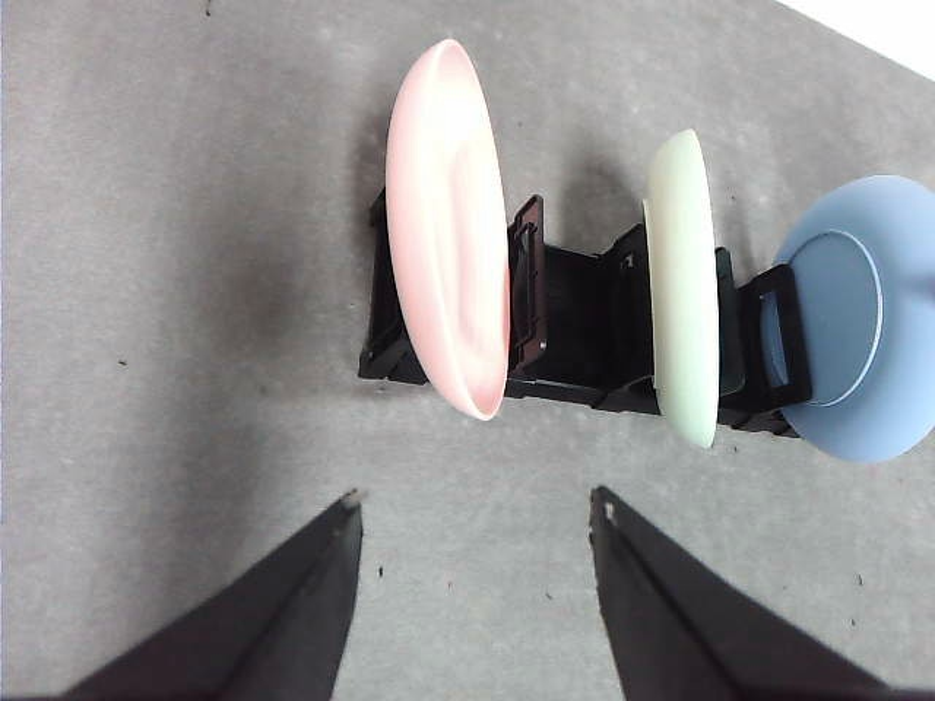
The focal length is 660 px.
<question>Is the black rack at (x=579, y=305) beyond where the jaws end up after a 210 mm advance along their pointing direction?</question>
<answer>yes</answer>
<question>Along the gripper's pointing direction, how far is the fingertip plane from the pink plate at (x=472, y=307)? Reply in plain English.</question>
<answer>Around 264 mm forward.</answer>
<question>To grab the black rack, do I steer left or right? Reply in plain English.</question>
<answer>For the black rack, it's right.</answer>
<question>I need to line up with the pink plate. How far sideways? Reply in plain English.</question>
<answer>5 mm left.</answer>
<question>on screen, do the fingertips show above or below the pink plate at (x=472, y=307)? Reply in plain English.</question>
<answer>The fingertips appear below the pink plate at (x=472, y=307) in the photo.</answer>
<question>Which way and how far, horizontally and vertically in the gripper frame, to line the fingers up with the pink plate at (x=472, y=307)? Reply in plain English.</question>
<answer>You'd move 5 mm left and 40 mm down.</answer>
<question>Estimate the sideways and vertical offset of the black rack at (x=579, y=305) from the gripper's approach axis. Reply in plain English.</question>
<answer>Move the gripper 71 mm right and 66 mm down.</answer>
